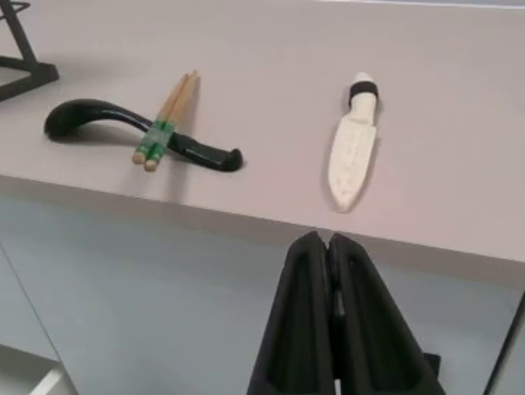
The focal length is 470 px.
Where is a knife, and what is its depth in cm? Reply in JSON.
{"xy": [356, 137], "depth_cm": 30.8}
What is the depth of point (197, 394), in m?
0.419
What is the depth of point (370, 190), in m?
0.278
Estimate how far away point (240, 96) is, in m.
0.391
